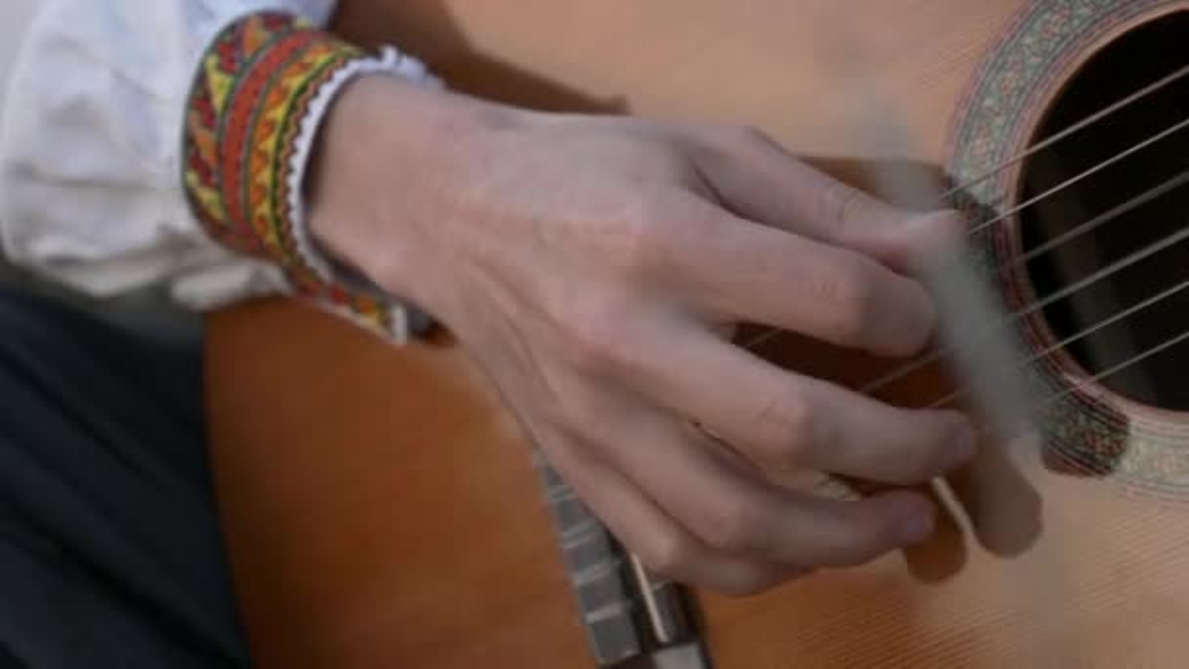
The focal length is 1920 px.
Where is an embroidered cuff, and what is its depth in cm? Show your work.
Pixel: (274, 153)
Edge pixels: (247, 16), (321, 306)
Span in pixels = sqrt((321 - 247)**2 + (306 - 16)**2) = 299 px
Real span ~ 7.0 cm
Depth = focal length * real span / span in pixels = 1920 * 7.0 / 299 = 44.9 cm
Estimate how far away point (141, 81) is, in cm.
45.9
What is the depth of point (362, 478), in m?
0.485
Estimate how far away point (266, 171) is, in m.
0.447
